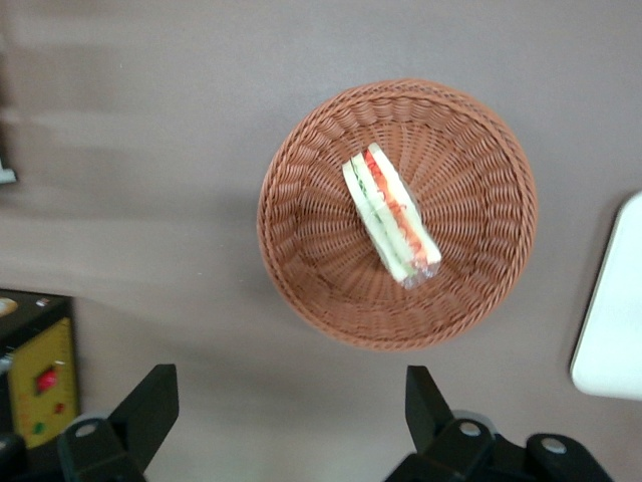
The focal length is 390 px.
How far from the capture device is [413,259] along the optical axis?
34.8 centimetres

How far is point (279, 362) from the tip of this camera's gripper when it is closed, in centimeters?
37.9

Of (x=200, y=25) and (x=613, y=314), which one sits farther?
(x=613, y=314)

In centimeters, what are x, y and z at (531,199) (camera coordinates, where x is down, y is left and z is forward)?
(-4.8, -21.1, 39.4)

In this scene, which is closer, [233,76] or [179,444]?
[233,76]

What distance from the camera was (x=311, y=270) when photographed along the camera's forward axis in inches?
18.64

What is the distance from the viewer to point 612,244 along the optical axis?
0.452 metres

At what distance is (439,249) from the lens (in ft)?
1.497

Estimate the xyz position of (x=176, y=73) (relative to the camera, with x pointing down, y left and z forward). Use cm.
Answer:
(-19.2, 16.5, 43.2)

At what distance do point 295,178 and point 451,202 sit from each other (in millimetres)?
179

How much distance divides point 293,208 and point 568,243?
1.089 ft

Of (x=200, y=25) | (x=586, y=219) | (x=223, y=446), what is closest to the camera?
(x=200, y=25)

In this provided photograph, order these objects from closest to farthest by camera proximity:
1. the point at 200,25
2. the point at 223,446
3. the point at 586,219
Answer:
1. the point at 200,25
2. the point at 586,219
3. the point at 223,446

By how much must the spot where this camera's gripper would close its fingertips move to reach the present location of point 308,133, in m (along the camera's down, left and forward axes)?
(-0.165, 0.003, 0.225)

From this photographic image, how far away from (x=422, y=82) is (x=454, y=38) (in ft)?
0.290

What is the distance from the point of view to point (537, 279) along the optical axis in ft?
1.570

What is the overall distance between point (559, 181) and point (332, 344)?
338 mm

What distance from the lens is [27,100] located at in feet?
1.462

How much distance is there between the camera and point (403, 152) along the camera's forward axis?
1.405ft

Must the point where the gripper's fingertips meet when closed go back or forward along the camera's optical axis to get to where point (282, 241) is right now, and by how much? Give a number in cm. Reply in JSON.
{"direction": "forward", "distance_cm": 27.9}

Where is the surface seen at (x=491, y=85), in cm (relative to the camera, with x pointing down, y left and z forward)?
(-17.5, -18.2, 42.2)

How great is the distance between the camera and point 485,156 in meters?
0.411

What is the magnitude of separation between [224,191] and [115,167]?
133mm

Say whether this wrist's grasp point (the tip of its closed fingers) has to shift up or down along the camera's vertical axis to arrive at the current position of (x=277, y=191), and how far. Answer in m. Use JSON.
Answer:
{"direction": "up", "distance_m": 0.111}

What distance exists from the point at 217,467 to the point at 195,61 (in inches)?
21.81

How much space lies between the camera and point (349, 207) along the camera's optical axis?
0.448 metres

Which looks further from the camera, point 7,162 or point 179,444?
point 179,444
